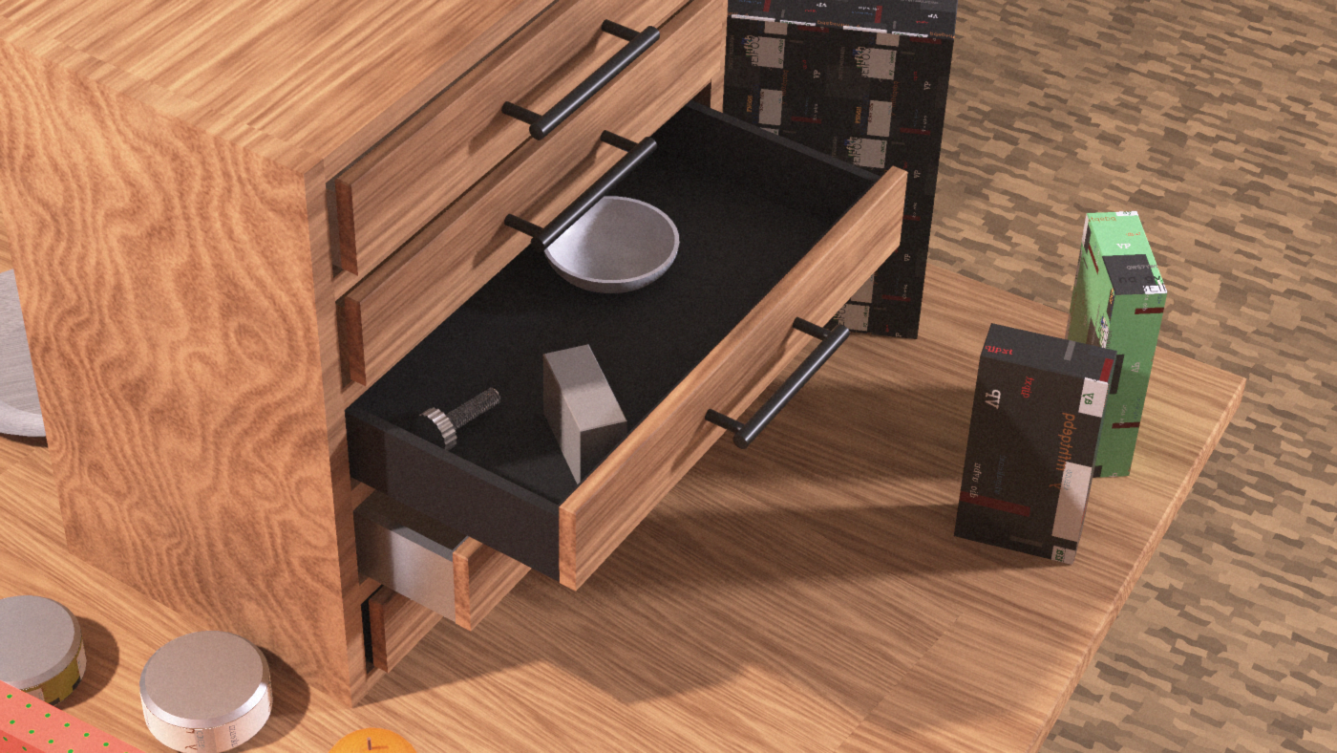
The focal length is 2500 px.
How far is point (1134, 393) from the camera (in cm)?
180.5
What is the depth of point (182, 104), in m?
1.420
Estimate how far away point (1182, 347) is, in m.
3.172
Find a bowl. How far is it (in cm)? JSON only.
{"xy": [615, 247], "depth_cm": 173.5}
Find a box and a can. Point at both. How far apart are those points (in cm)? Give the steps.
Box: pixel (581, 408), depth ≈ 154.2 cm
Can: pixel (206, 692), depth ≈ 163.9 cm
Gap in the image plane ≈ 31.2 cm
Depth gap = 163.9 − 154.2 = 9.7 cm
Total distance = √(gap in the image plane² + depth gap²) = √(31.2² + 9.7²) = 32.7 cm
